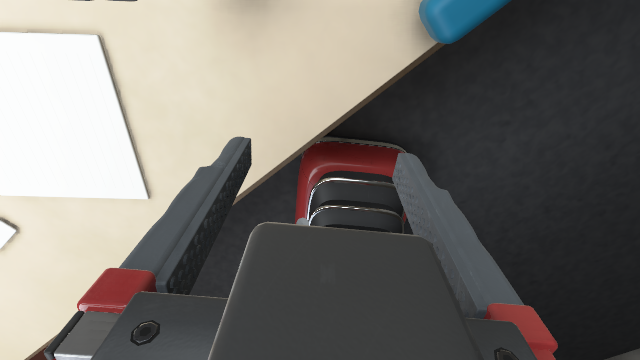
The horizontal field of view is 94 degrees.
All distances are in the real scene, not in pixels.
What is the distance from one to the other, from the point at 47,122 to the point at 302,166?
0.75m

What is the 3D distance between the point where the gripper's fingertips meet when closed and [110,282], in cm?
11.6

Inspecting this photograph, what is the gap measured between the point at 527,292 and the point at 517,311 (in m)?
2.06

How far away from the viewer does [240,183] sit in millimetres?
146

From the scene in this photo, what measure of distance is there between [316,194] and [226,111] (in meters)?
0.65

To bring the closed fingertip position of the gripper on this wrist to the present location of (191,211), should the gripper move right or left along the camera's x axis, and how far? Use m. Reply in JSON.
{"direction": "left", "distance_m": 0.046}

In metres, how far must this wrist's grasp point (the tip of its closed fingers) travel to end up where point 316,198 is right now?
0.90

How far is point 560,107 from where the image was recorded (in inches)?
46.01

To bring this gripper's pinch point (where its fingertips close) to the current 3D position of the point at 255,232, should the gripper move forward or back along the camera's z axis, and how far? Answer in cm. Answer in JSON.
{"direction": "back", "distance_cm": 12.0}

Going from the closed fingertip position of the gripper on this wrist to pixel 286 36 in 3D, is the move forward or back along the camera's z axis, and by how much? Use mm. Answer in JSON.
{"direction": "forward", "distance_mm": 225}

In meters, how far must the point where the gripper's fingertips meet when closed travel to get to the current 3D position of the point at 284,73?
0.29

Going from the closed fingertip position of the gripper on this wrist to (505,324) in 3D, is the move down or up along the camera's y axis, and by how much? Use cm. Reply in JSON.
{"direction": "down", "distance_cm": 4.3}

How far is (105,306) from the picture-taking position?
66mm

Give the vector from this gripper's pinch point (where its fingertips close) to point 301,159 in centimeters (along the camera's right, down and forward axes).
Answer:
(-7.6, -7.0, 102.2)

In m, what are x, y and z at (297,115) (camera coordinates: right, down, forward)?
(-0.034, -0.097, 0.446)

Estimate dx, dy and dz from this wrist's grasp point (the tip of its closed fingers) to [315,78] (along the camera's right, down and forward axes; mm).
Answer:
(-9, -131, 251)

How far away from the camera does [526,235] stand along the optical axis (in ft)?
4.88

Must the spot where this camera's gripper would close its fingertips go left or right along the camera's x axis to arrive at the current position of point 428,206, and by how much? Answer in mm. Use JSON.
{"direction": "right", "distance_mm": 42}

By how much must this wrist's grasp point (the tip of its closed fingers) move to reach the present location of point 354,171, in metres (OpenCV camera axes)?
(0.121, -0.018, 0.893)

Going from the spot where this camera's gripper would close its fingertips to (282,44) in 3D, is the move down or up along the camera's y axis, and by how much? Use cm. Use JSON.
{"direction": "up", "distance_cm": 16.9}
